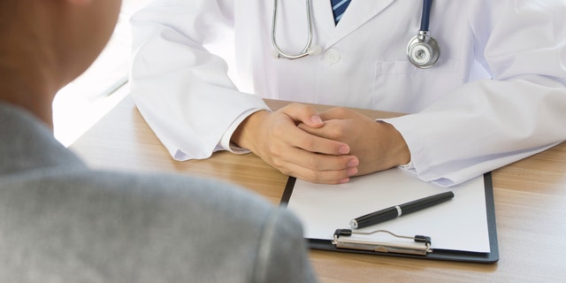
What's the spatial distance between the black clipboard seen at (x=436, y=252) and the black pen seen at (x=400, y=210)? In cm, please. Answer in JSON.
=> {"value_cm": 7.1}
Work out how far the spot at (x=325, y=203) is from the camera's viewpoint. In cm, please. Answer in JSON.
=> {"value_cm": 114.4}
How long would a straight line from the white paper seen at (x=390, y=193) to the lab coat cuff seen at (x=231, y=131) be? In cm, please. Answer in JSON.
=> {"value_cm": 22.2}
